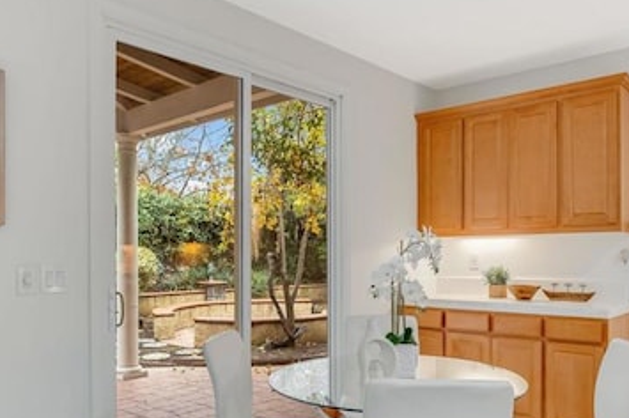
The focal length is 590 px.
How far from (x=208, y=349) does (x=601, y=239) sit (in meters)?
3.12

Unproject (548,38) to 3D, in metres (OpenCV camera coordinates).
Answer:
(1.53, -1.11, 3.95)

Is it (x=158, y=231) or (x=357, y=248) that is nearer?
(x=158, y=231)

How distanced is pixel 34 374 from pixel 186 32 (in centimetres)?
185

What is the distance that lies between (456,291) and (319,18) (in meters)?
2.51

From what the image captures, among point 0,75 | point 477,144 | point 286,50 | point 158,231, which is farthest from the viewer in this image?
point 477,144

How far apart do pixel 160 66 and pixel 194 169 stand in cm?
57

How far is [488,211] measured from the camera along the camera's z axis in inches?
176

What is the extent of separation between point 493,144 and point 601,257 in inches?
44.3

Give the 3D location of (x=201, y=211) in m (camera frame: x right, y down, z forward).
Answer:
(-0.64, 0.02, 3.29)

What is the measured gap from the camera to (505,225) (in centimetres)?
438

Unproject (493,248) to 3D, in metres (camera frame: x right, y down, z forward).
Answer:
(1.44, 0.33, 4.71)

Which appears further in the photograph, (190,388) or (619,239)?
(619,239)

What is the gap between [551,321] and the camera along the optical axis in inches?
150

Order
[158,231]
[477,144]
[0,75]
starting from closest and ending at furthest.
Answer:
1. [0,75]
2. [158,231]
3. [477,144]

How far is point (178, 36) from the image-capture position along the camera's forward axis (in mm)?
3109

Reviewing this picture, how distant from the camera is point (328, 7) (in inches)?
137

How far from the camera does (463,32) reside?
3.86 meters

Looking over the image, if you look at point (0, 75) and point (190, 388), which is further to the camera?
point (190, 388)

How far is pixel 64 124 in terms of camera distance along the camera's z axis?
8.69 feet

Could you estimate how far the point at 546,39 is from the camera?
3.98 meters

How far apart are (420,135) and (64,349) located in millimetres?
3296

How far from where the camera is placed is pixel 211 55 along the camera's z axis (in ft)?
10.9
